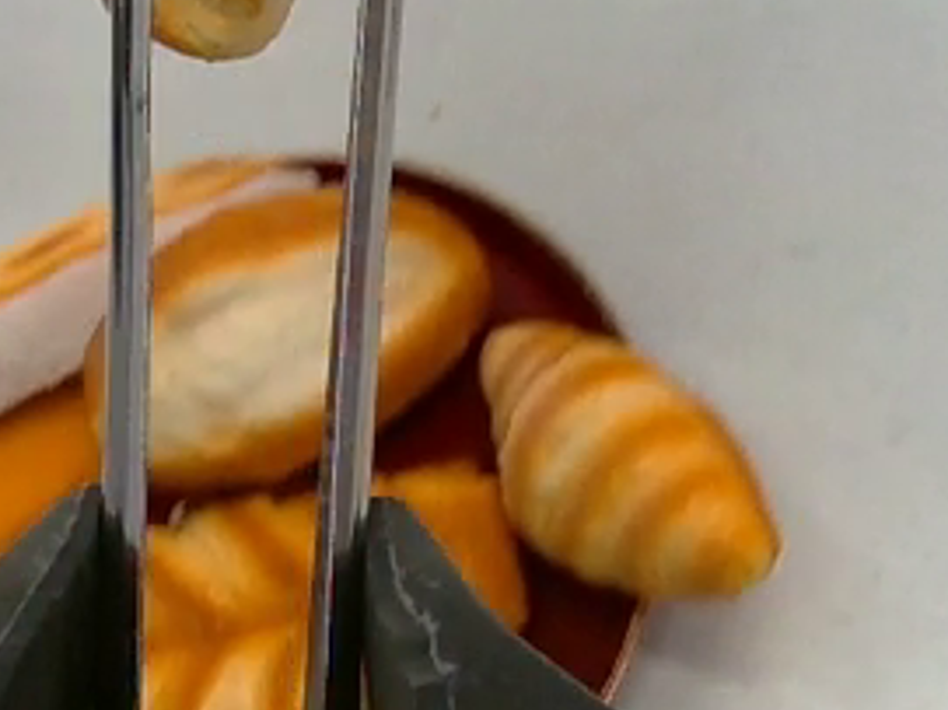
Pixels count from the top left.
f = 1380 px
### If the orange pastry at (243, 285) were knocked straight sideways toward the closer of the photo's left and right edges, which edge would it head for, right or left?
Left

### Suppose a fan blew on the orange pastry from the side that faces the centre of the picture. Which way would it get pushed, left or right?
Left

